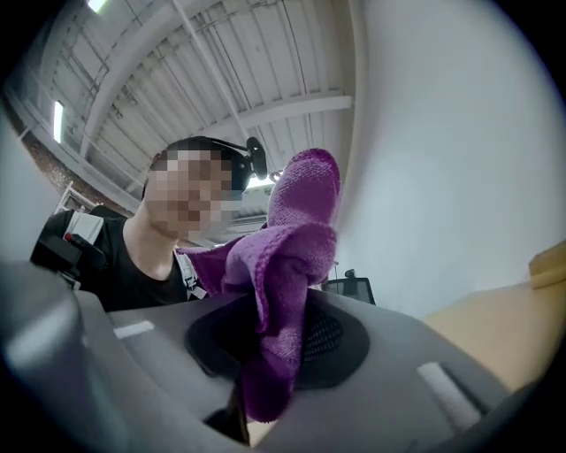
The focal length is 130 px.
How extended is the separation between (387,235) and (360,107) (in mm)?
1498

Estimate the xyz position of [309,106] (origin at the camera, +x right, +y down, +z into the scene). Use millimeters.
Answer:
(312, -1320, 1226)

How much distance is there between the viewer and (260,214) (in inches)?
161.83

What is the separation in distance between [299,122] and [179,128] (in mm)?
1906

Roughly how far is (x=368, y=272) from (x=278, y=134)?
272.0cm

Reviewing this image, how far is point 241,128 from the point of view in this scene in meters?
1.383

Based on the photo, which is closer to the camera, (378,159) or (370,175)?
(378,159)

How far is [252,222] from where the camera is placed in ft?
13.269

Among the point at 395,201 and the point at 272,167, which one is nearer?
the point at 395,201

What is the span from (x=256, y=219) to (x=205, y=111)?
3.032m

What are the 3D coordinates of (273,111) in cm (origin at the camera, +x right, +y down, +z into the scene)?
(-9.1, -129.8, 129.0)

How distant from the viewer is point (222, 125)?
1.482 m

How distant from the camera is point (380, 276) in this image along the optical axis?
1567mm

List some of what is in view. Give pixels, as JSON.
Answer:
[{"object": "cloth", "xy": [287, 264]}]

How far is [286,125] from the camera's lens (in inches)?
67.26

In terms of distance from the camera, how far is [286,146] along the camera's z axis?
6.701ft

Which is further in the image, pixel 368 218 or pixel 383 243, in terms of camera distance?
pixel 368 218

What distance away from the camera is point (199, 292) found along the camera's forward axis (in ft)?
1.007
